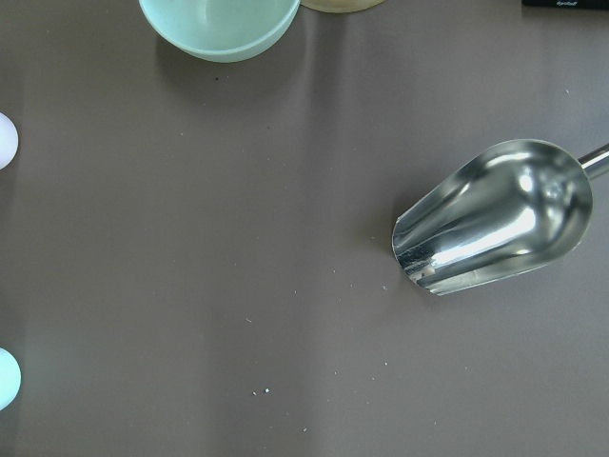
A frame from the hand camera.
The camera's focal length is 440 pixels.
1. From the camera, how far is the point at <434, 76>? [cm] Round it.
Somewhere near 38 centimeters.
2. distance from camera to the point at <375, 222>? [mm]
Depth: 374 millimeters.
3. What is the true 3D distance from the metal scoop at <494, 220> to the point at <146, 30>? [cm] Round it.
About 35 centimeters, straight-line.
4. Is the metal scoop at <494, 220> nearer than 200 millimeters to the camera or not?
nope
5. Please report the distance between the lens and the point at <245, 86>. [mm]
Estimated at 391 millimeters.
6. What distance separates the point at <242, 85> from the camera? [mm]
391 millimeters from the camera.
